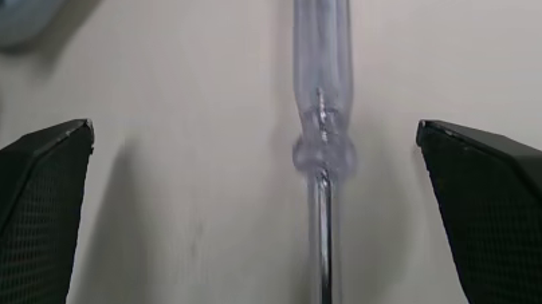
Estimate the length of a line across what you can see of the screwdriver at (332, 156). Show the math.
True size ≈ 1.2 cm
Edges: (294, 156), (354, 156)
Size in pixels = 354 - 294 = 60 px
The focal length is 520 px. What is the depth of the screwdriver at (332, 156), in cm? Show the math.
Distance from the camera = focal length · true size / size in pixels = 520 · 1.2 / 60 = 10.4 cm
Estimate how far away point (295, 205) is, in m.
0.104
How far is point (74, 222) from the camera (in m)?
0.094
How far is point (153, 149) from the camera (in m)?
0.113
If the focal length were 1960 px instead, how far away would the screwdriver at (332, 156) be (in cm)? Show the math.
Distance from the camera = focal length · true size / size in pixels = 1960 · 1.2 / 60 = 39.2 cm
